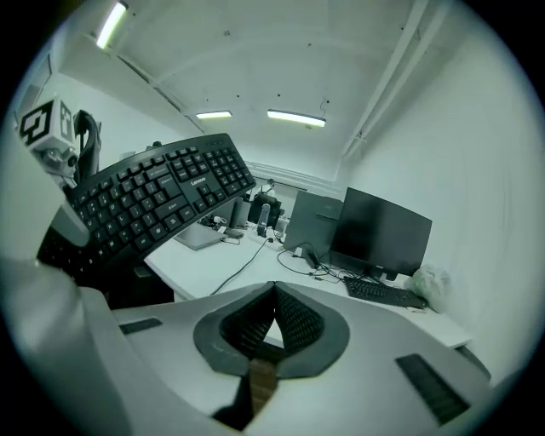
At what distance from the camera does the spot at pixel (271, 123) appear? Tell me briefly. Roughly 3.34 m from the viewpoint.
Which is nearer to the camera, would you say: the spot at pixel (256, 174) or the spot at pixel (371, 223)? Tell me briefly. The spot at pixel (371, 223) sits closer.
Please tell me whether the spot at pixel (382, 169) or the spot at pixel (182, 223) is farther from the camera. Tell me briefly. The spot at pixel (382, 169) sits farther back.
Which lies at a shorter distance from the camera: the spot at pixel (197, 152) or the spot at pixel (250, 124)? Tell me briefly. The spot at pixel (197, 152).
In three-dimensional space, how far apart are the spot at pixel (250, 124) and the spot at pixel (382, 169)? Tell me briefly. 3.74 m
